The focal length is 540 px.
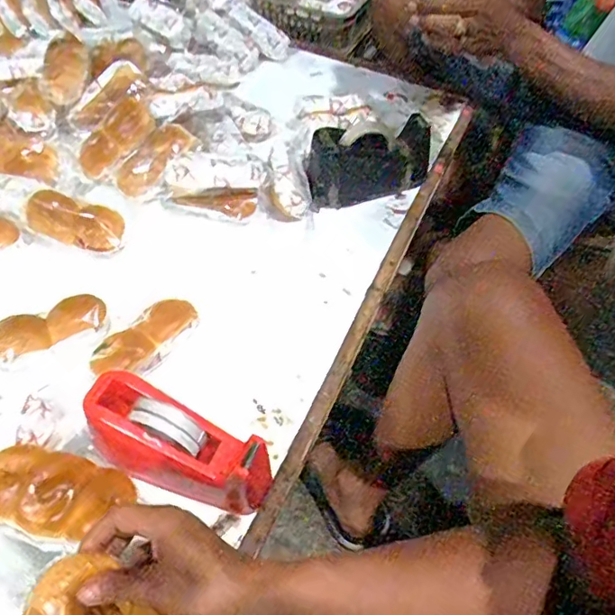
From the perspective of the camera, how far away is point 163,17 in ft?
3.719

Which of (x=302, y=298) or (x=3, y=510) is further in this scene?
(x=302, y=298)

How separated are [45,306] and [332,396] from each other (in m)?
0.423

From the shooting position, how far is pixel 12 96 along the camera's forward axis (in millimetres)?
920

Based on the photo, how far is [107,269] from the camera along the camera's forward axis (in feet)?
2.635

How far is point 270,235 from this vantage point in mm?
857

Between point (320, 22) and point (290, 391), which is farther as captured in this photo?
point (320, 22)

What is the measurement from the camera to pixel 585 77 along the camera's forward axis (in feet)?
2.443

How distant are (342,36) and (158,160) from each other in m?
0.723

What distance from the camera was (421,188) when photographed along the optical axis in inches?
36.48

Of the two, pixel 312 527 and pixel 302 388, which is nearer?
pixel 302 388

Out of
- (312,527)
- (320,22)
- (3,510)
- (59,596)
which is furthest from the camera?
(320,22)

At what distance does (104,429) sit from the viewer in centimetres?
55.3

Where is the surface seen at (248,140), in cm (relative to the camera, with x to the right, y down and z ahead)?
(-10.8, -30.6, 98.0)

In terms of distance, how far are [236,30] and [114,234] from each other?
65.6 cm

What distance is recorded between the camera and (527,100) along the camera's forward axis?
907 mm

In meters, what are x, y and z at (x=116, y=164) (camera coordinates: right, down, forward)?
(-0.307, -0.230, 0.861)

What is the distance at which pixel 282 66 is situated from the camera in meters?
1.234

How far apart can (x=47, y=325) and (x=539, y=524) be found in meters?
0.581

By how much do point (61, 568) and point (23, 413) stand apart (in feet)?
0.855

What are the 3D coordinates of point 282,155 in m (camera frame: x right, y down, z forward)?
(-0.042, -0.257, 0.904)

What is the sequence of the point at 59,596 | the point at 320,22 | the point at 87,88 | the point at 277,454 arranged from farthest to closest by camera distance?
1. the point at 320,22
2. the point at 87,88
3. the point at 277,454
4. the point at 59,596

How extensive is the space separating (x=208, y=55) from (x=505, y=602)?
1.106 m
